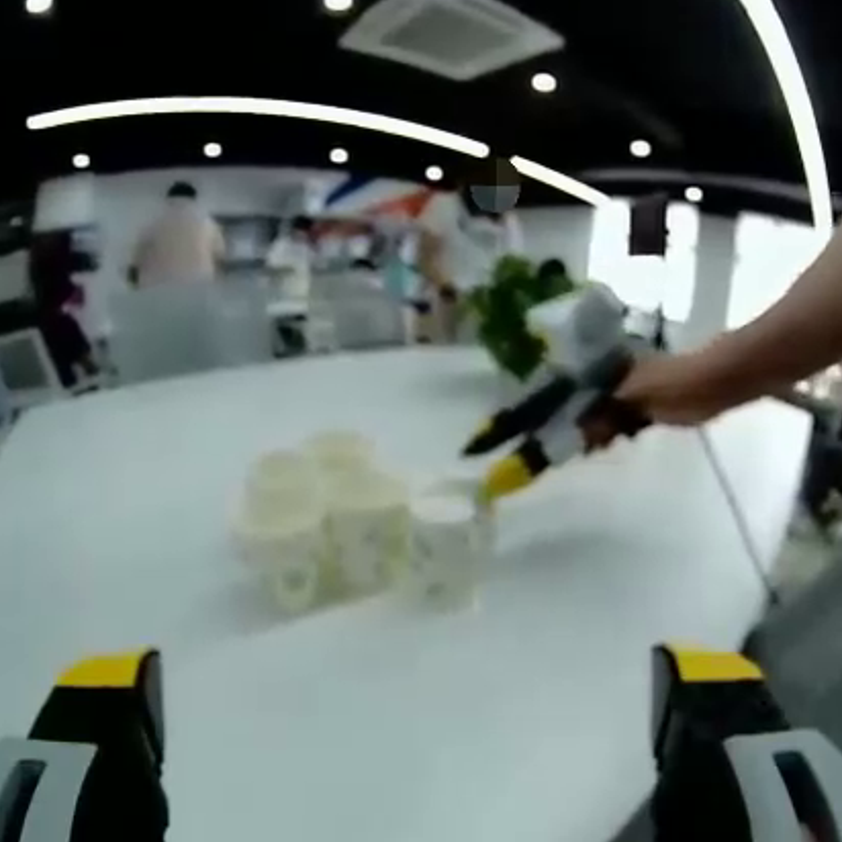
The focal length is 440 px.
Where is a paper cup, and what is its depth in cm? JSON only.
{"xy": [366, 501], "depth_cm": 32.5}
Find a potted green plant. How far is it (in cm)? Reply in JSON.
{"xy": [499, 303], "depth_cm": 79.8}
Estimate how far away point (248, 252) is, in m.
4.513
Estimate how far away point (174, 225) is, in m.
1.903
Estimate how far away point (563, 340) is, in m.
0.316
